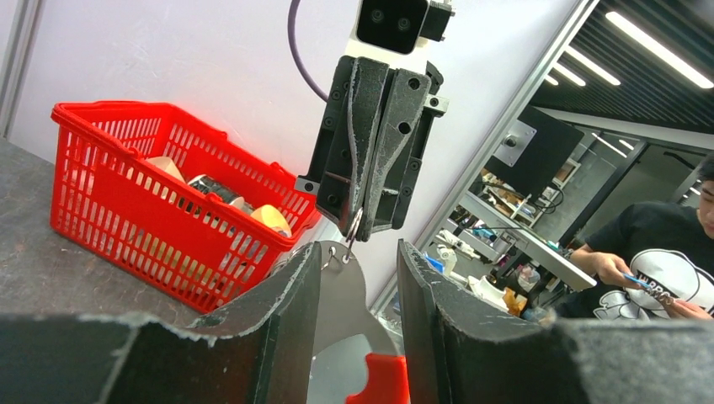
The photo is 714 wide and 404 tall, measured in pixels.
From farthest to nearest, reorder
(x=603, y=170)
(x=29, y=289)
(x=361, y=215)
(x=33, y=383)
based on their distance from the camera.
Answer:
(x=603, y=170), (x=29, y=289), (x=361, y=215), (x=33, y=383)

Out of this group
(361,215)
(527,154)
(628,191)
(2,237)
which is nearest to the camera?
(361,215)

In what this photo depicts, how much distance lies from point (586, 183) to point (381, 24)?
239.19 inches

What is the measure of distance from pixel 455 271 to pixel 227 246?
3.813ft

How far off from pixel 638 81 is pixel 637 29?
1052mm

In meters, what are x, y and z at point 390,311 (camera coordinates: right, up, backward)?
(0.078, -0.310, -1.031)

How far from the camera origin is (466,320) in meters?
0.072

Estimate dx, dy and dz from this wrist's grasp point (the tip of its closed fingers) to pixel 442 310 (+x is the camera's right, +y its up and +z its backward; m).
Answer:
(0.019, -0.005, 0.070)

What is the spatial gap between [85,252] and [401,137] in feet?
2.339

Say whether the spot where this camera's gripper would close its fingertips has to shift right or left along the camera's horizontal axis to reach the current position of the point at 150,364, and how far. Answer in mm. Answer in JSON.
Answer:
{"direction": "left", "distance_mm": 19}

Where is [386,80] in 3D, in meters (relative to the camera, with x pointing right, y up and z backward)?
(0.015, 0.077, -0.228)

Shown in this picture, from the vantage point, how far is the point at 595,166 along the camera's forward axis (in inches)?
210.50

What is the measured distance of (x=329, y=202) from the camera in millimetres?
235

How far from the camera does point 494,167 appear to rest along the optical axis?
40.36 inches

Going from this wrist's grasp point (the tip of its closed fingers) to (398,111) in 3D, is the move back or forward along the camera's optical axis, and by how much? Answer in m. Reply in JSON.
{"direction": "forward", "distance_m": 0.071}

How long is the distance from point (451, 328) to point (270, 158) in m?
0.873

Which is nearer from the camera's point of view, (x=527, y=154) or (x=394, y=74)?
(x=394, y=74)

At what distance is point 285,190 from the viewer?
2.902 ft

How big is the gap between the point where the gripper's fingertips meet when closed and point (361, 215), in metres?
0.029

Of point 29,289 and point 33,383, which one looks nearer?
point 33,383

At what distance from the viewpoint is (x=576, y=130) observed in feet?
2.954

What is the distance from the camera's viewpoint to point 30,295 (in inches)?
21.36

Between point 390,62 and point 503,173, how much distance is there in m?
0.847

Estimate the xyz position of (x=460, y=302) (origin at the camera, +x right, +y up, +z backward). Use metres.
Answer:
(0.023, -0.023, -0.085)

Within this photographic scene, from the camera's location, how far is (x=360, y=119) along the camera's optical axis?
0.213m

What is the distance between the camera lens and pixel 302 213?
88.5 cm

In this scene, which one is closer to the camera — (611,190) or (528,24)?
(528,24)
